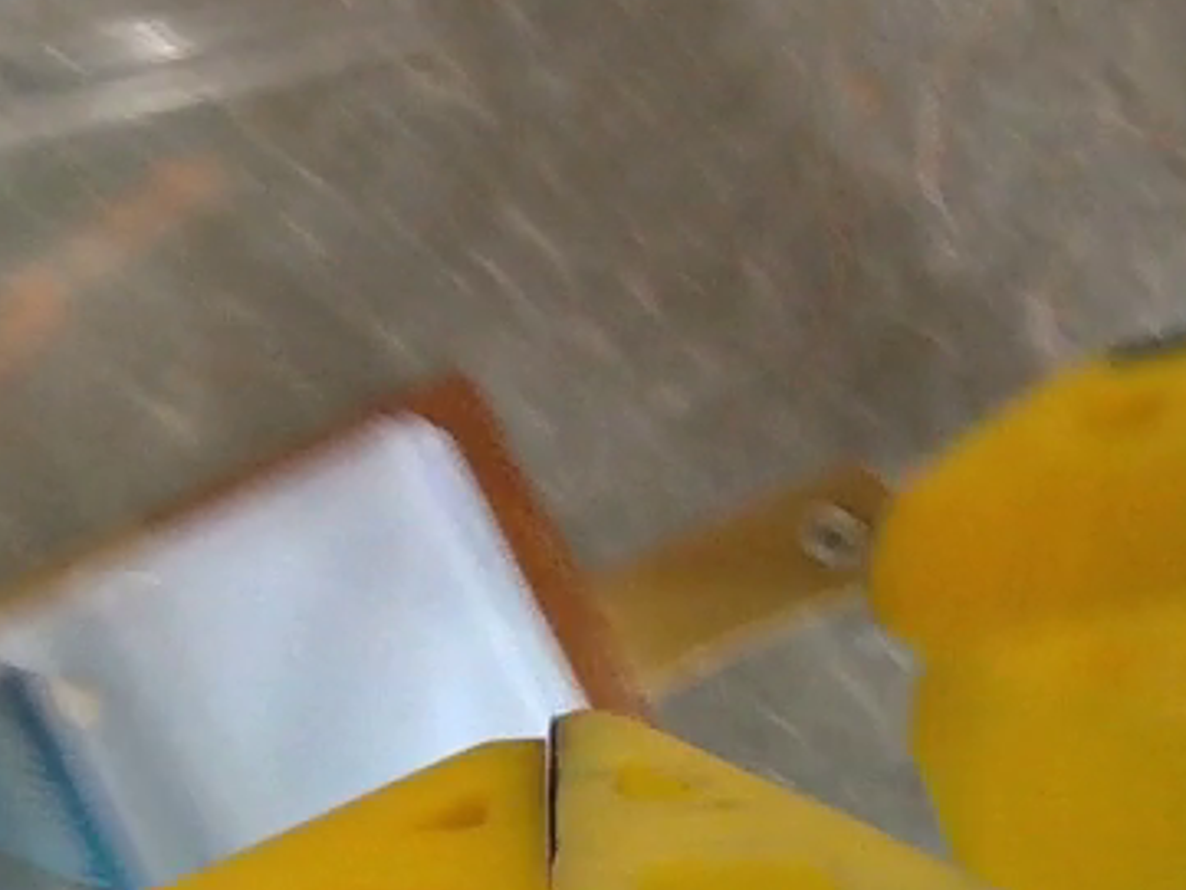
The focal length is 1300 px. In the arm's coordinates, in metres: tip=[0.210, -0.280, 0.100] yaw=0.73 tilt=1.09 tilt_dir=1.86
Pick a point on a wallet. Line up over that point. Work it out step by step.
Wallet: at (310, 622)
Where the gripper would land: (130, 863)
Offset right in the picture ≈ 0.022 m
Offset up in the picture ≈ 0.032 m
Picture right, in the arm's axes = (cos(yaw), sin(yaw)) = (cos(0.73), sin(0.73)) = (0.745, 0.667)
Picture up, in the arm's axes = (-sin(yaw), cos(yaw)) = (-0.667, 0.745)
Move = offset right · picture right + offset up · picture up = 0.022 · (0.745, 0.667) + 0.032 · (-0.667, 0.745) = (-0.005, 0.039) m
Target = tip + move = (0.210, -0.280) + (-0.005, 0.039) = (0.205, -0.241) m
Length of the move = √((-0.005)² + 0.039²) = 0.039 m
Lined up before the move (within 0.02 m)? 0.039 ≥ 0.02, so no
